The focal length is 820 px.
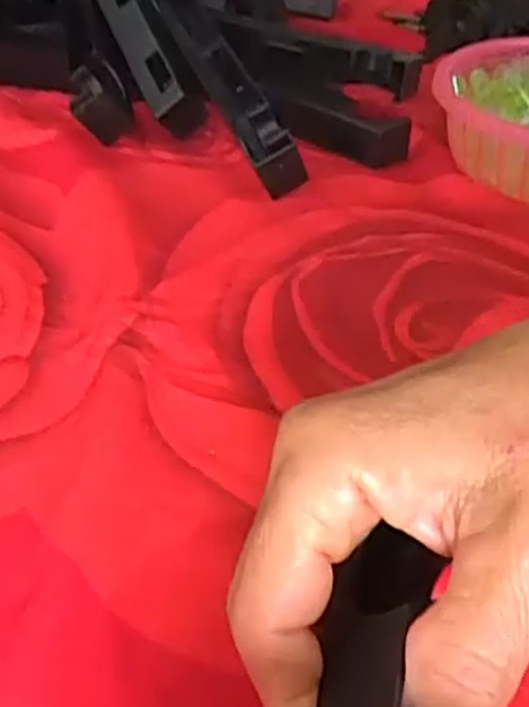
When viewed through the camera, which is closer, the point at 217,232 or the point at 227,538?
the point at 227,538

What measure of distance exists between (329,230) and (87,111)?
0.161 m

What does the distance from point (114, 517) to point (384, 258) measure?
0.698ft

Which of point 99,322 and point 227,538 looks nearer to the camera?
point 227,538

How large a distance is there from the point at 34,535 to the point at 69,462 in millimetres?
35

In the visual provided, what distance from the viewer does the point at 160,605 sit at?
237 mm

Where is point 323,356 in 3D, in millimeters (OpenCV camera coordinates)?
(25, 2, 345)

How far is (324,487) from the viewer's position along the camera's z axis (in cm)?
17.9

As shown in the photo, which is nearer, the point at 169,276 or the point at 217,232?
the point at 169,276

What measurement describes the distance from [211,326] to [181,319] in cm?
1.3

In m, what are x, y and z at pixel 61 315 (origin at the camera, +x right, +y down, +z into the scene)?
(-0.088, -0.015, 0.366)

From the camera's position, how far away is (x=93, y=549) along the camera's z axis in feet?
0.809

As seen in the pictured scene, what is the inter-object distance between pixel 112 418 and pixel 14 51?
0.363 metres

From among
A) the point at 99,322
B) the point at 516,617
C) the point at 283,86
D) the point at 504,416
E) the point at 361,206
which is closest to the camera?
the point at 516,617

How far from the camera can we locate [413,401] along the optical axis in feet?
0.615

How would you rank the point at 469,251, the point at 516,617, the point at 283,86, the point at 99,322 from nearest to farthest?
the point at 516,617 < the point at 99,322 < the point at 469,251 < the point at 283,86

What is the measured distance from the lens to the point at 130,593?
0.238 m

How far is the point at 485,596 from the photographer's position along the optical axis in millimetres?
162

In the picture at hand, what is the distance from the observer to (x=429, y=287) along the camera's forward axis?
390mm

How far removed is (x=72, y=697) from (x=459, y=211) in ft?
1.084

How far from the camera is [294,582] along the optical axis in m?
0.179

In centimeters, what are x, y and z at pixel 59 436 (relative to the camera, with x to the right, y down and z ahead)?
(-7.4, 3.0, 29.7)

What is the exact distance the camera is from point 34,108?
537 millimetres
